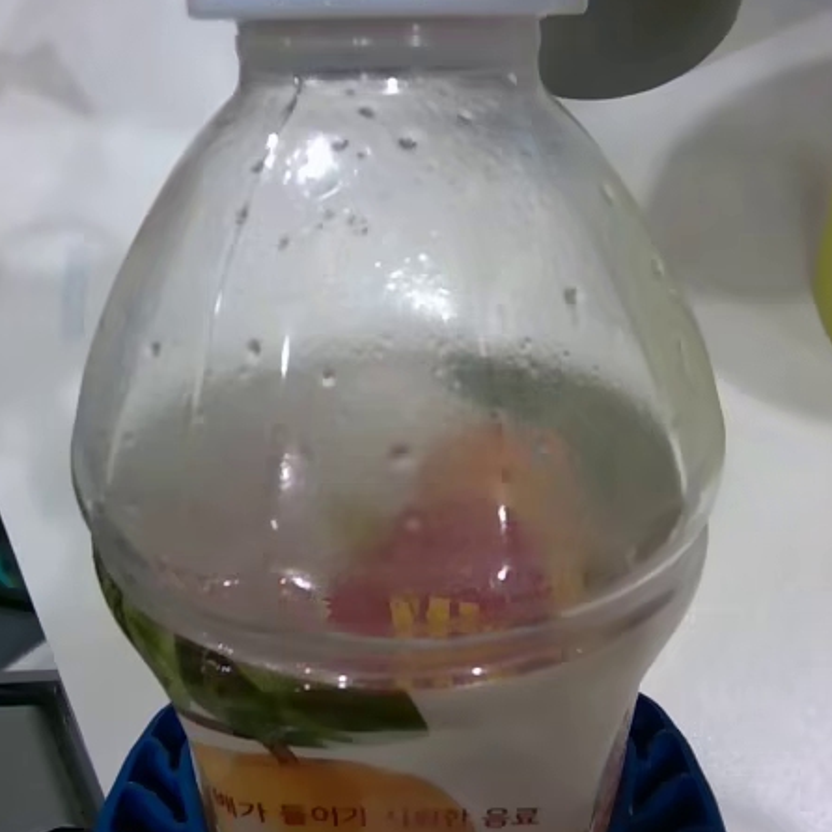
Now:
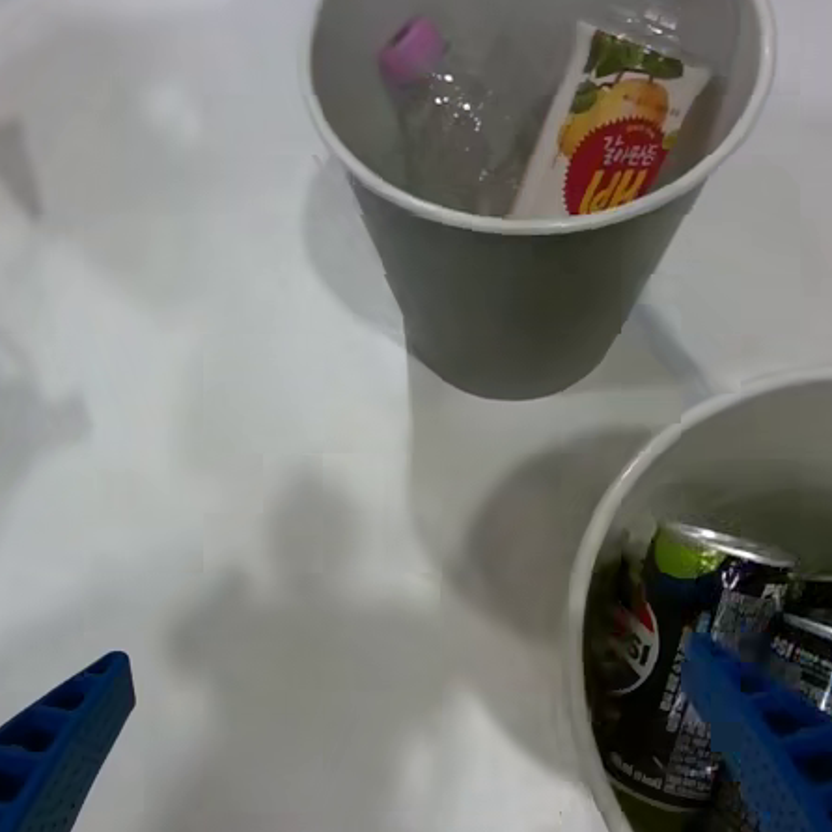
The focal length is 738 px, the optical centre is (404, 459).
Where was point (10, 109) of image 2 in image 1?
[37, 37]
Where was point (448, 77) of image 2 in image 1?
out of view
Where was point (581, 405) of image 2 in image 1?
[724, 62]
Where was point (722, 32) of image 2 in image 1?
out of view
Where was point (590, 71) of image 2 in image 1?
out of view
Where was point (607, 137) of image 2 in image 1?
out of view
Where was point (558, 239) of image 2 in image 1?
out of view
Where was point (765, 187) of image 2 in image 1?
out of view
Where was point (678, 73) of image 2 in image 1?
out of view
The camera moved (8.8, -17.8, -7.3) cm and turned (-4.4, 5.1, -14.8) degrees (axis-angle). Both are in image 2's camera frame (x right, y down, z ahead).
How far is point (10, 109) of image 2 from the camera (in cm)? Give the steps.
Match in image 1: (37, 37)
Lens distortion: small
Corrected for the turn = (37, 37) rotated by (4.4, -5.1, 14.8) degrees = (71, -162)
Shift in y = -162 − 109 = -271 px
Pixels from centre = -162 − 459 = -621 px
Depth = (focal length × move down − pixels from centre × move ahead) / shift = (738 × (-17.8) − (-621) × (-7.3)) / (-271) = (-13136.4 − 4533.3) / (-271) = -17669.7 / (-271) = 65.2 cm
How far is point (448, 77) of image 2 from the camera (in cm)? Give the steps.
Match in image 1: out of view, so can't triangulate
Depth by eye ≈ 39.6 cm
